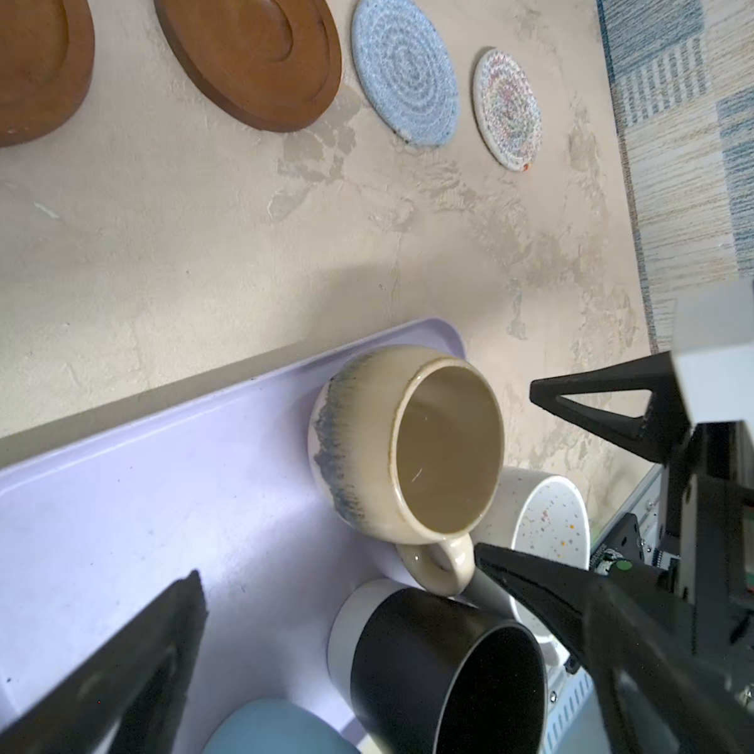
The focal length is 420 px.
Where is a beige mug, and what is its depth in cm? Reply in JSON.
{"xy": [389, 491], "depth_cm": 18.8}
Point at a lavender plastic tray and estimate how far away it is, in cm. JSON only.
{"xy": [71, 535], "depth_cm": 18.5}
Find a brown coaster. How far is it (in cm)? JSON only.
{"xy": [256, 51], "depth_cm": 24.7}
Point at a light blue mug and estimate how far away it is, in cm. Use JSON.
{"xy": [268, 726], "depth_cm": 20.0}
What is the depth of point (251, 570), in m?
0.233
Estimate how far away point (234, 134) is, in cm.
24.3
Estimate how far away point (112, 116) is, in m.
0.205
